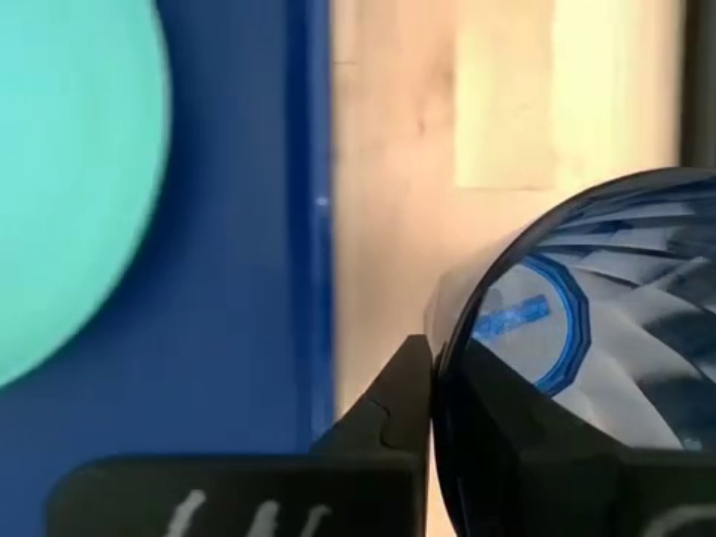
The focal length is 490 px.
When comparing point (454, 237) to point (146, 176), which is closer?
point (146, 176)

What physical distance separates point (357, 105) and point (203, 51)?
0.238ft

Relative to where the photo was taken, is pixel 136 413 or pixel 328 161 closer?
pixel 328 161

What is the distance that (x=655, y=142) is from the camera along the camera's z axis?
227mm

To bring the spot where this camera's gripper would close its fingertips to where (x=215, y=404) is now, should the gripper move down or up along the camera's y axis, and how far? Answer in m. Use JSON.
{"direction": "down", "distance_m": 0.045}

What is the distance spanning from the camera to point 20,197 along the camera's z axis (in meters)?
0.219

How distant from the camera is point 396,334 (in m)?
0.229

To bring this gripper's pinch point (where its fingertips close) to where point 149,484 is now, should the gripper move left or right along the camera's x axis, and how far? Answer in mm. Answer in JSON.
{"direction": "left", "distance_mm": 31}

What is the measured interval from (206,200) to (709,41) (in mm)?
240

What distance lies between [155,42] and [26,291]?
123 mm

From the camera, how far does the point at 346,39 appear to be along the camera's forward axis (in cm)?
22.2

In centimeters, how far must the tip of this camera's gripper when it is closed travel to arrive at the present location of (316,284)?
10.9

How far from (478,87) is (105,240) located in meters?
0.181

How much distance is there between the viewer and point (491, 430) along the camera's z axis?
0.064 metres

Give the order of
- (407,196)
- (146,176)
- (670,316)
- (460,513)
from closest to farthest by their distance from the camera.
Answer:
(460,513) < (670,316) < (146,176) < (407,196)

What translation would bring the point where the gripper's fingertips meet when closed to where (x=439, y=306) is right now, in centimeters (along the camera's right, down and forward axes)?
(2.2, -0.1, 11.8)

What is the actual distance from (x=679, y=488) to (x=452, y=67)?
0.221 m

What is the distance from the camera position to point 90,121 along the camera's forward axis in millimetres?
215

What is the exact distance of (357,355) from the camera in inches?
9.03

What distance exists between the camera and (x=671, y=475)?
33 mm

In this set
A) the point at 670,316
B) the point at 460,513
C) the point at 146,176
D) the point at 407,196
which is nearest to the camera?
the point at 460,513

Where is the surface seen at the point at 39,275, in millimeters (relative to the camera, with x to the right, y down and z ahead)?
(-141, 3, 220)

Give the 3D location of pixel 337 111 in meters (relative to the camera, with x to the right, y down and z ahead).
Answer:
(-0.009, -0.073, 0.224)

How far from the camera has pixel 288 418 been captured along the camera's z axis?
0.750 feet

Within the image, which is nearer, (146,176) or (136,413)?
(146,176)

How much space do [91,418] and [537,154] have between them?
242 millimetres

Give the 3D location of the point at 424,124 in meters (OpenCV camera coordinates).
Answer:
(0.031, -0.068, 0.225)
